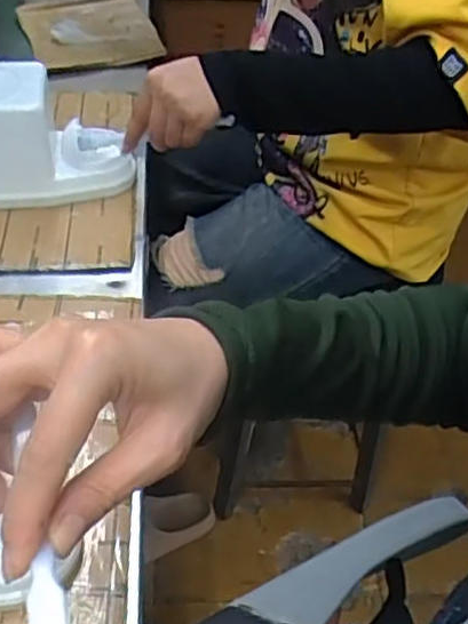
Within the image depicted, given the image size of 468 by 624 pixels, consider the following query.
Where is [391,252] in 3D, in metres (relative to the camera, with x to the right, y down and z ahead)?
(0.191, -0.072, 0.867)

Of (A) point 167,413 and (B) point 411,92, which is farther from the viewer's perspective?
(B) point 411,92

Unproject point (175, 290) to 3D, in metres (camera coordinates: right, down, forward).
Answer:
(-0.073, -0.026, 0.887)

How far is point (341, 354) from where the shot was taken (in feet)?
1.149

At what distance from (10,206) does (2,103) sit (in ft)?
0.339

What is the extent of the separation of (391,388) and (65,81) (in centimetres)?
69.7

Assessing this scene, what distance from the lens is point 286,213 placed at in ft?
2.864

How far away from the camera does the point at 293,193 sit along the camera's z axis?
877mm

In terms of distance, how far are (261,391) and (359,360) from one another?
0.242 feet

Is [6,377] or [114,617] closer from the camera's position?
[6,377]

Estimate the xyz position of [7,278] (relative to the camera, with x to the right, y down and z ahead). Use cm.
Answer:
(-20.3, -3.0, 63.0)

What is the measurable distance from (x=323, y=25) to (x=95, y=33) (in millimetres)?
403

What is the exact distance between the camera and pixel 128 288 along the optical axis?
0.624 meters

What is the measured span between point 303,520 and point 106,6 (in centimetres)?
98.8

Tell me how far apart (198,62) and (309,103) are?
10.7 cm

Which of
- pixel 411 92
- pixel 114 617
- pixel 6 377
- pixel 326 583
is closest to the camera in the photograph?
pixel 6 377

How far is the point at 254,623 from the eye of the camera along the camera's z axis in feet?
0.838

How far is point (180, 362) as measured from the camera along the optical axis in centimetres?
26.8

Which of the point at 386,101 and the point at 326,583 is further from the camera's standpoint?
the point at 386,101

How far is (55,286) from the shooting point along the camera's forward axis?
62.4 cm

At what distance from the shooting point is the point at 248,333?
11.97 inches

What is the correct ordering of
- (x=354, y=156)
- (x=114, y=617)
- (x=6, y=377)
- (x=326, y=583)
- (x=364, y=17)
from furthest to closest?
(x=354, y=156) > (x=364, y=17) > (x=114, y=617) > (x=326, y=583) > (x=6, y=377)

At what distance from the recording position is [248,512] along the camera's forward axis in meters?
1.337
